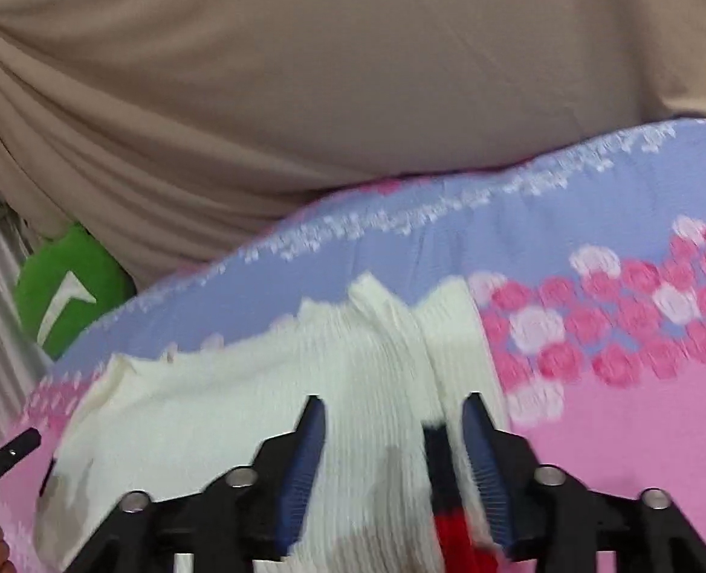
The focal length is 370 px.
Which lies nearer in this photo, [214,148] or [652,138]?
[652,138]

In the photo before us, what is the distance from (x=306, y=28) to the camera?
0.356 metres

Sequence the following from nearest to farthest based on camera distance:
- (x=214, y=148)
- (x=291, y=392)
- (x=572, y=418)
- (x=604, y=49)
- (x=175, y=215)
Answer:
1. (x=572, y=418)
2. (x=291, y=392)
3. (x=604, y=49)
4. (x=214, y=148)
5. (x=175, y=215)

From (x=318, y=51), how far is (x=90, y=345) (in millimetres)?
632

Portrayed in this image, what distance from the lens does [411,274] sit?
0.344m

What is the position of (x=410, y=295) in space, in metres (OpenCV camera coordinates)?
(0.050, 0.008, 0.324)

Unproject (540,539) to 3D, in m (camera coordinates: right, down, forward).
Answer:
(0.037, 0.052, 0.057)

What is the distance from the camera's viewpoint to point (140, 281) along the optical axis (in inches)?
29.65

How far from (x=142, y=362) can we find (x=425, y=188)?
0.420 m

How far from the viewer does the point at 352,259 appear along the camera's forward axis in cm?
39.9

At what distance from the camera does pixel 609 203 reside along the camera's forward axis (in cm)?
28.6

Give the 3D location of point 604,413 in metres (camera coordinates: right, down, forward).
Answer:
(0.142, 0.071, 0.169)

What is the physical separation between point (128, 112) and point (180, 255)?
1.030 feet

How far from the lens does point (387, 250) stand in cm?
38.6

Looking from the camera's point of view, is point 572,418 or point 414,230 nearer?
point 572,418

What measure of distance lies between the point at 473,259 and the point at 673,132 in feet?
0.950

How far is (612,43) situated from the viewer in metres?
0.297

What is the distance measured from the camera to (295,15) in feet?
1.132

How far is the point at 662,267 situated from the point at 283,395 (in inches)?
12.04

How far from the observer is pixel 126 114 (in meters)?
0.458

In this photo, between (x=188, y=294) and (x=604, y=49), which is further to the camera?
(x=188, y=294)

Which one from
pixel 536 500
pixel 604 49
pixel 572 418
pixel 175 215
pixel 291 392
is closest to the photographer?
pixel 536 500

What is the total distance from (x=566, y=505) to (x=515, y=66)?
450 mm
